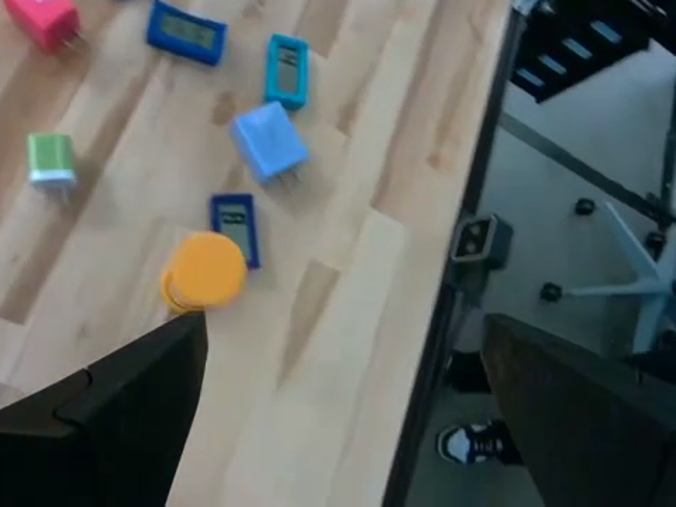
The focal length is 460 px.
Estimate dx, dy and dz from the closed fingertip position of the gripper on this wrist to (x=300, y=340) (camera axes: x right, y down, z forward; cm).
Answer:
(-3.3, 5.3, 27.5)

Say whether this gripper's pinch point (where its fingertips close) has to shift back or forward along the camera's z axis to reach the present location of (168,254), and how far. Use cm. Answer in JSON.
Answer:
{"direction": "forward", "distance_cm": 24.1}

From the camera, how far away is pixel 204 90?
0.385m

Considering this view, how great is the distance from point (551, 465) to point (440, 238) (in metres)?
0.388

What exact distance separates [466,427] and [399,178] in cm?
110.9

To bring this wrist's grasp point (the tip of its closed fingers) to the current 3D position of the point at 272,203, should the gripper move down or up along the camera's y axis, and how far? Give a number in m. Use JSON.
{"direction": "up", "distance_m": 0.063}

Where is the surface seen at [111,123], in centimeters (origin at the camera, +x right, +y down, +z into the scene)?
(-18.0, -10.4, 34.8)

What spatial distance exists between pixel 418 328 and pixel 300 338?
0.388 ft

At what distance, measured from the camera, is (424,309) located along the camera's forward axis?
44.2cm

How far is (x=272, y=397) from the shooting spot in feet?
1.203

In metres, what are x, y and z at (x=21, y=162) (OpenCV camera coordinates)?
(-0.233, -0.067, 0.316)

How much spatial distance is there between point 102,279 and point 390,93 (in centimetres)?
32.4

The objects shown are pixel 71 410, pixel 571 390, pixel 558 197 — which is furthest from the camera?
pixel 558 197

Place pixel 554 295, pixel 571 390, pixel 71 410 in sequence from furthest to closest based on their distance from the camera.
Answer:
pixel 554 295 > pixel 571 390 > pixel 71 410

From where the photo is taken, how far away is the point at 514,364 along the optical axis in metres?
0.093

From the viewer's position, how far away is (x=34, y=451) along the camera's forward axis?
1.80 inches

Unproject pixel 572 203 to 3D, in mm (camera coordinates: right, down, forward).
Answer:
(863, -185, 1762)

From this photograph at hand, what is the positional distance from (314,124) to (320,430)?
0.271 metres

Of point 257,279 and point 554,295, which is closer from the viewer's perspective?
point 257,279

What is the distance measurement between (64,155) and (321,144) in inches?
8.52

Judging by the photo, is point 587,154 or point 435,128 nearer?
point 435,128

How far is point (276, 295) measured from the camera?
38.2 cm

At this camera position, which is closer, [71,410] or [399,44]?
[71,410]

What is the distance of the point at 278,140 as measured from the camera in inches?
14.84

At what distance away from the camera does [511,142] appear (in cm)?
168.5

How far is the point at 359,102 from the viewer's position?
0.450m

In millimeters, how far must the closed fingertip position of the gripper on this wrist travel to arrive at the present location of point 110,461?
59
